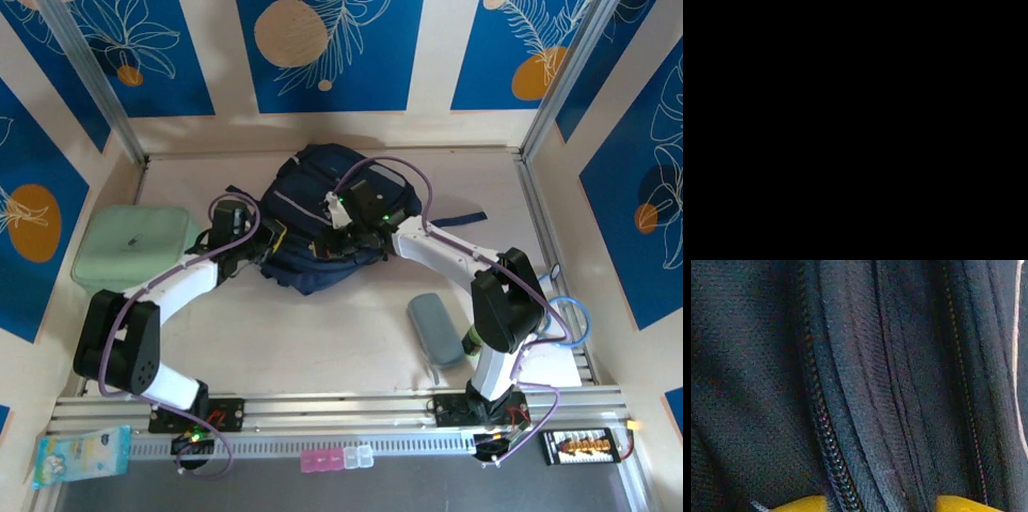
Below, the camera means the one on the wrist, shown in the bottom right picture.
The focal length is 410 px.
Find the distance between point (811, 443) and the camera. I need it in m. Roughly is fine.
0.09 m
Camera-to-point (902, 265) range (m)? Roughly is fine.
0.10 m
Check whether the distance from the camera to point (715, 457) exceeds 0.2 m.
No
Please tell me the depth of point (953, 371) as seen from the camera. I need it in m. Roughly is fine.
0.10 m
